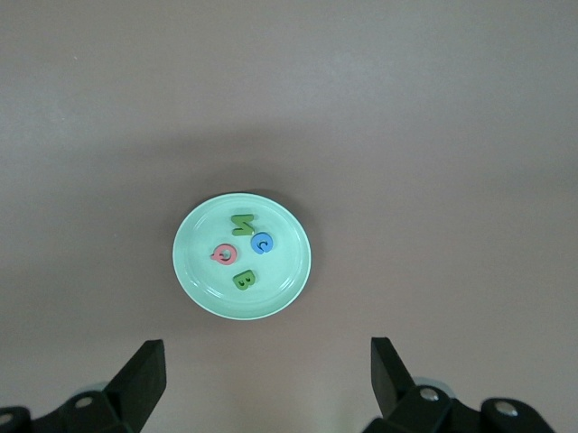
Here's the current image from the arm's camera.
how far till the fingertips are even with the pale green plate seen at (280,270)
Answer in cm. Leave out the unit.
36.3

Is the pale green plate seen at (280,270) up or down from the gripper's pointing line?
down

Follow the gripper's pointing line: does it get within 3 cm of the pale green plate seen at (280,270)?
No

